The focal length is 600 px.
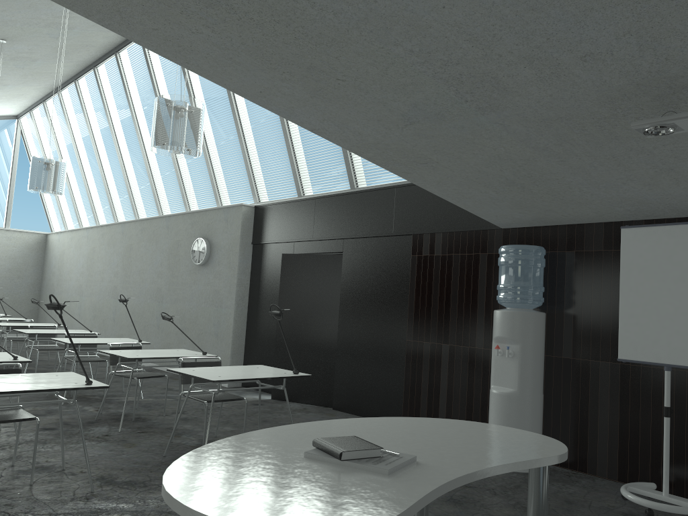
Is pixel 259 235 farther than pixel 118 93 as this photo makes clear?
No

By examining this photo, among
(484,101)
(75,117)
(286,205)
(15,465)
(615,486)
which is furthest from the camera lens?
(75,117)

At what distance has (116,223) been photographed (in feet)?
37.7

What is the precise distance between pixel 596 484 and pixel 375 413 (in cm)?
248

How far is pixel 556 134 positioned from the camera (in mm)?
3352

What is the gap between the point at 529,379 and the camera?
4.68 metres

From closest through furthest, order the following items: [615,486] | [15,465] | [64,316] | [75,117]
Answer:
[15,465] < [615,486] < [75,117] < [64,316]

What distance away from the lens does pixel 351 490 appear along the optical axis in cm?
161

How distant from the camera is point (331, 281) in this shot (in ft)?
23.3

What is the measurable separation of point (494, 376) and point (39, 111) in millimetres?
12559

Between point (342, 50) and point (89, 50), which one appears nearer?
point (342, 50)

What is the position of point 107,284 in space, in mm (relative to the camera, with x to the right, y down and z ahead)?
(-4556, 512, 11494)

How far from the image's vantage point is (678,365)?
3.90 metres

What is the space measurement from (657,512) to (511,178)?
2.39m

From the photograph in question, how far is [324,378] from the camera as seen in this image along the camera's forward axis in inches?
277

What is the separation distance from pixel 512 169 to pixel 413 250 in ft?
7.53

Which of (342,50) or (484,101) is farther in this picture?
(484,101)

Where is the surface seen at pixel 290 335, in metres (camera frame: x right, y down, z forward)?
(-0.65, 0.95, 7.30)

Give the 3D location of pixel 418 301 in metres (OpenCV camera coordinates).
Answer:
(0.76, 0.44, 6.07)

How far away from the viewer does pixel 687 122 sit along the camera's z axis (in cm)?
264

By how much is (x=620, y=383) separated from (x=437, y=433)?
2792mm

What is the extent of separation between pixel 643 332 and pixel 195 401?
487 cm

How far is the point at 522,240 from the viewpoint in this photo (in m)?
5.27
